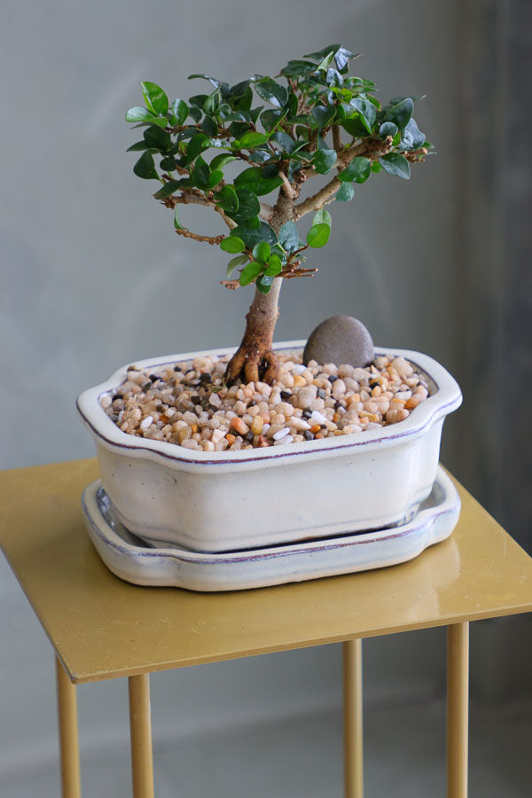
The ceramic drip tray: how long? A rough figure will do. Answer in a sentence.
At full length, the ceramic drip tray measures close to 19 cm.

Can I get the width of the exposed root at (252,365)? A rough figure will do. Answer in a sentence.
The real-world width of the exposed root at (252,365) is close to 3 cm.

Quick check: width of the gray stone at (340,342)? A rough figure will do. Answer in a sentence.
The gray stone at (340,342) is roughly 4 cm across.

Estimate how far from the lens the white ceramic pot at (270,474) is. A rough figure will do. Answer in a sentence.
The white ceramic pot at (270,474) lies at roughly 83 cm from the camera.

